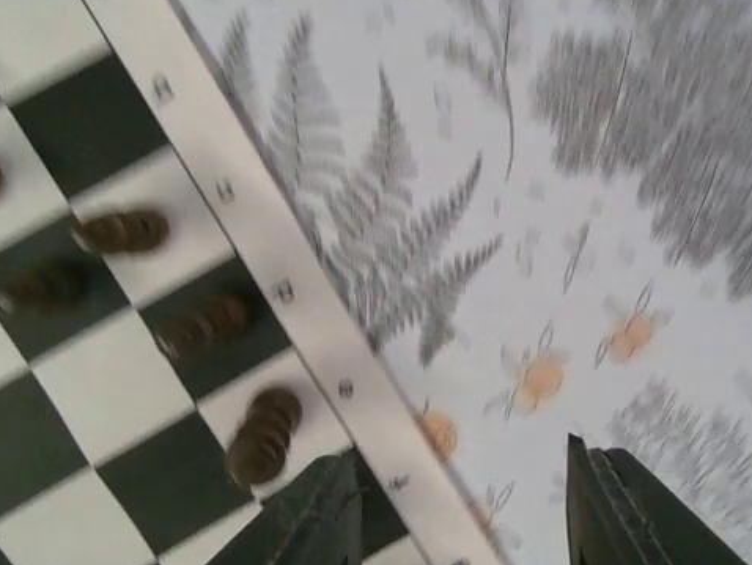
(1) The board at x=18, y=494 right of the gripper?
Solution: nope
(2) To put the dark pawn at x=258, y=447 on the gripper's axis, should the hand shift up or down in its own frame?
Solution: down
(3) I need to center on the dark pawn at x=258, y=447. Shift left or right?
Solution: left
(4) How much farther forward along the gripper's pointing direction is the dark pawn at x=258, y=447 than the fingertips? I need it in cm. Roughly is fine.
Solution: 6 centimetres
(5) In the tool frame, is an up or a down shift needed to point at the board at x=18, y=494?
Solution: down
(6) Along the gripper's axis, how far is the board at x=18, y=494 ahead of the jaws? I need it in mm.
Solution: 83 millimetres
